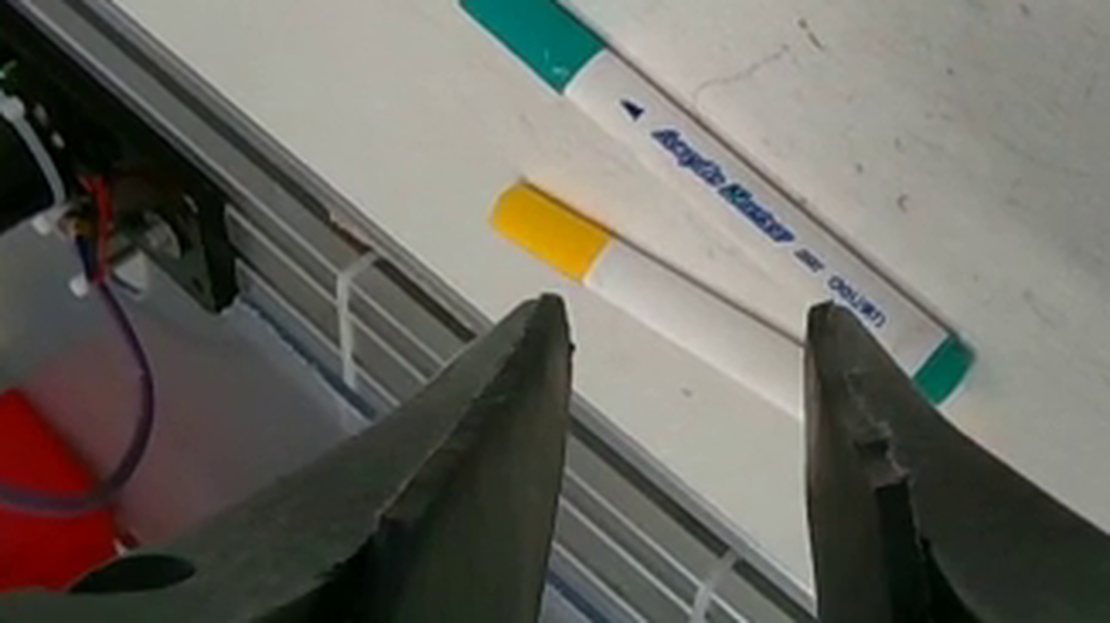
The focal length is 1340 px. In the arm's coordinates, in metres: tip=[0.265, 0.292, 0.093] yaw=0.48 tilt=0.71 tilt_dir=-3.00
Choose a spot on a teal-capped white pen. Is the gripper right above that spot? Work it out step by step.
Teal-capped white pen: at (509, 1)
Going straight down, the gripper lands at: (1032, 44)
Offset right in the image ≈ -0.107 m
Offset up in the image ≈ -0.030 m, ignoring height (the point only appears above the landing spot because of the viewpoint)
Image right, in the arm's axes = (cos(yaw), sin(yaw)) = (cos(0.48), sin(0.48)) = (0.887, 0.462)
Image up, in the arm's axes = (-sin(yaw), cos(yaw)) = (-0.462, 0.887)
Move = offset right × image right + offset up × image up = -0.107 × (0.887, 0.462) + (-0.030) × (-0.462, 0.887) = (-0.081, -0.076) m
Goal = tip + move = (0.265, 0.292) + (-0.081, -0.076) = (0.184, 0.216) m
Distance to move = √((-0.081)² + (-0.076)²) = 0.111 m
Lined up (within 0.02 m)? 0.111 ≥ 0.02, so no
